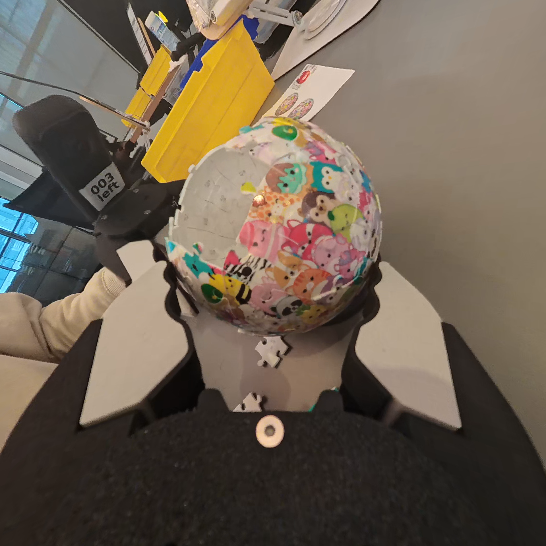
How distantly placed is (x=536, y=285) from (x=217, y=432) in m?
0.157

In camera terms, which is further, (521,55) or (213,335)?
(213,335)

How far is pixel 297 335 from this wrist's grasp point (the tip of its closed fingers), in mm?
83

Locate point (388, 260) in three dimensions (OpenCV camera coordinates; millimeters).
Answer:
(84, -9, 167)

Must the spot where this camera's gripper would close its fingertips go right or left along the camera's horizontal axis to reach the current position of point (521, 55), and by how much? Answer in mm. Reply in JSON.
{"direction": "right", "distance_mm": 173}

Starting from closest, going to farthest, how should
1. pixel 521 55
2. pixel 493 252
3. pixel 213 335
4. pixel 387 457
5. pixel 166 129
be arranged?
pixel 387 457, pixel 493 252, pixel 521 55, pixel 213 335, pixel 166 129

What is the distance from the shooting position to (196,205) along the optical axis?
0.102 metres

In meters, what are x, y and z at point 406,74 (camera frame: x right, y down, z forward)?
(0.131, -0.196, 0.226)

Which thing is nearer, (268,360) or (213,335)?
(268,360)

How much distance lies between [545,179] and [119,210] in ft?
1.007

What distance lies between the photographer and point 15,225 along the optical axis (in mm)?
3941

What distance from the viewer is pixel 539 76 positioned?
0.147 metres

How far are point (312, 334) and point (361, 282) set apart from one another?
0.277 feet

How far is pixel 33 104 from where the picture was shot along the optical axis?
152 mm

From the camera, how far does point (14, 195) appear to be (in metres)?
3.636

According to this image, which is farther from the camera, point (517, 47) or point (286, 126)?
point (517, 47)

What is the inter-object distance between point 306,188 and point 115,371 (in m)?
0.089

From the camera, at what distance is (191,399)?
21.6cm

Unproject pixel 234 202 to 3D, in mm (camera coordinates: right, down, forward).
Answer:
(-16, -29, 94)

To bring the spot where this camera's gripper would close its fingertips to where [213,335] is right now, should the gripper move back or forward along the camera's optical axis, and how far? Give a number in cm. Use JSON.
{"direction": "forward", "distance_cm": 12.6}

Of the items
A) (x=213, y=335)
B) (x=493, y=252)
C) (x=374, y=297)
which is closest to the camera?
(x=374, y=297)

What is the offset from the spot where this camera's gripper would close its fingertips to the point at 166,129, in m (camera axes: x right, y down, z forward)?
(-0.248, -0.325, 0.392)

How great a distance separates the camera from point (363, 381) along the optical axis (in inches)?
2.64

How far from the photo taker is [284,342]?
19.6cm

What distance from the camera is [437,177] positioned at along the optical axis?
16.5 centimetres

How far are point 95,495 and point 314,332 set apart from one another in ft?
0.515

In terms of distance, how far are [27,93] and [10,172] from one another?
46.79 inches
